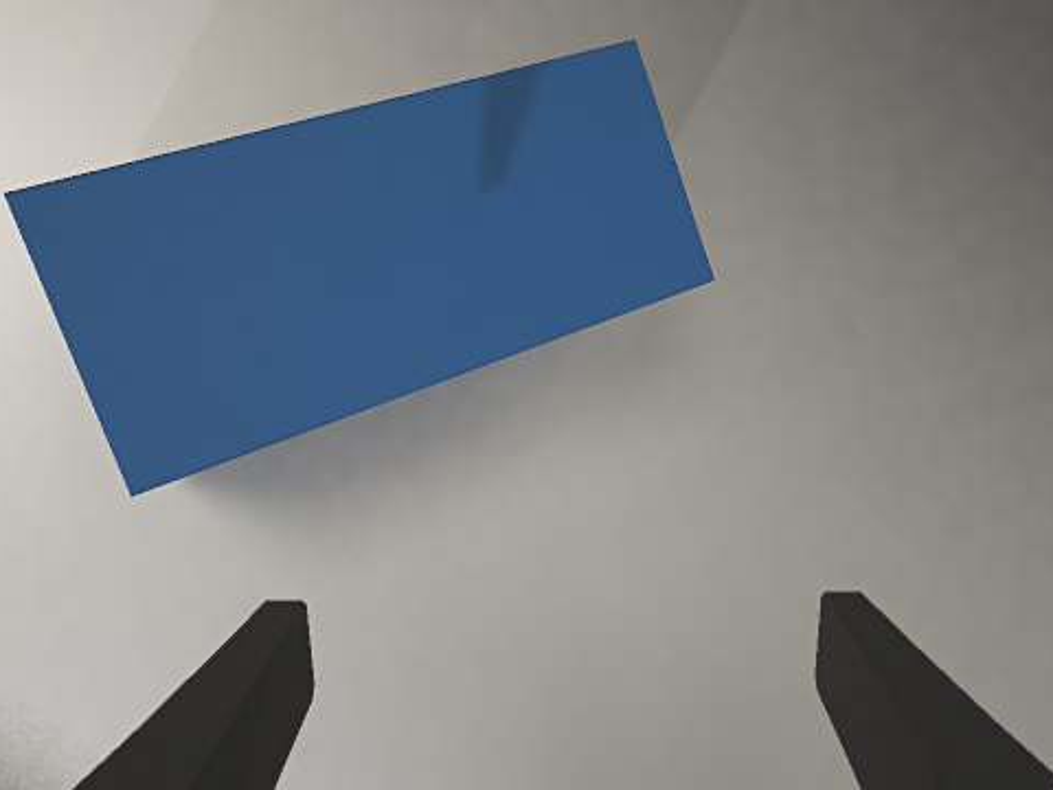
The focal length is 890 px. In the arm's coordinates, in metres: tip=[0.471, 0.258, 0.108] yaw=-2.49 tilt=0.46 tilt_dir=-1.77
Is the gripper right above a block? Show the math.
Block: pixel (358, 255)
Spot straight below the gripper: (378, 514)
Error right in the picture ≈ -0.016 m
Error up in the picture ≈ 0.061 m
Picture right, in the arm's axes = (cos(yaw), sin(yaw)) = (cos(-2.49), sin(-2.49)) = (-0.795, -0.606)
Picture up, in the arm's axes = (-sin(yaw), cos(yaw)) = (0.606, -0.795)
Move = error right · picture right + error up · picture up = -0.016 · (-0.795, -0.606) + 0.061 · (0.606, -0.795) = (0.050, -0.039) m
Target = tip + move = (0.471, 0.258) + (0.050, -0.039) = (0.521, 0.219) m
Length of the move = √(0.050² + (-0.039)²) = 0.063 m
Lined up (within 0.02 m)? 0.063 ≥ 0.02, so no
